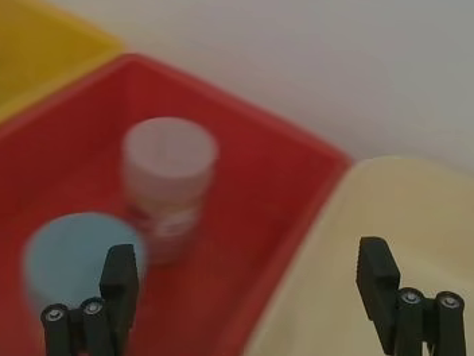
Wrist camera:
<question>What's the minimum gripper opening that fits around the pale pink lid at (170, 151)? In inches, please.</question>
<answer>roughly 2.0 in</answer>
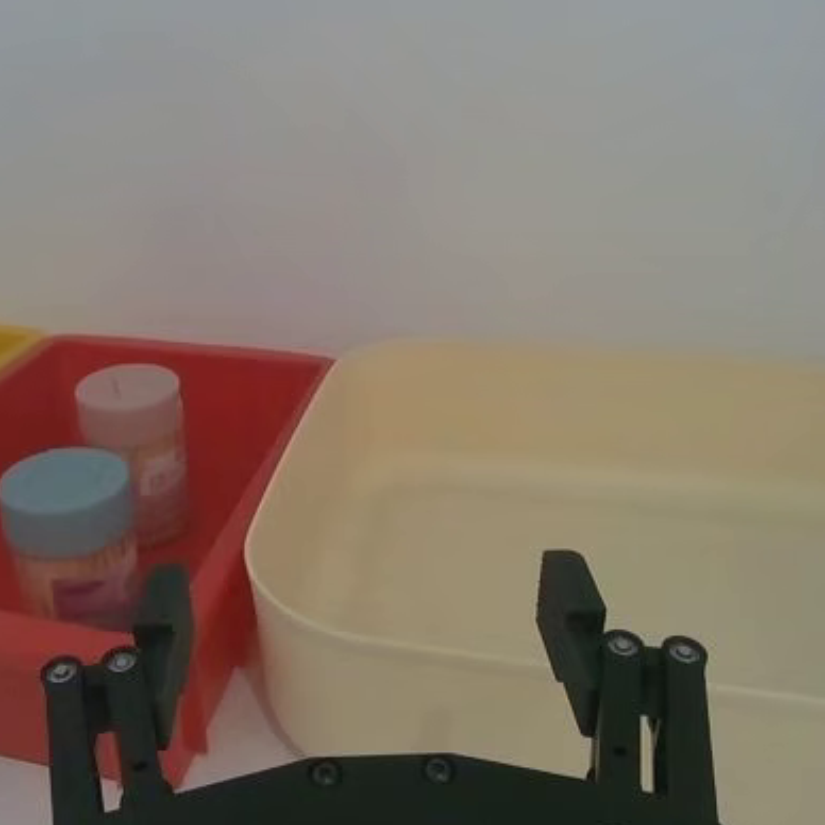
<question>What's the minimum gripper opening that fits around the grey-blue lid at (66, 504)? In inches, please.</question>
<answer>roughly 1.9 in</answer>
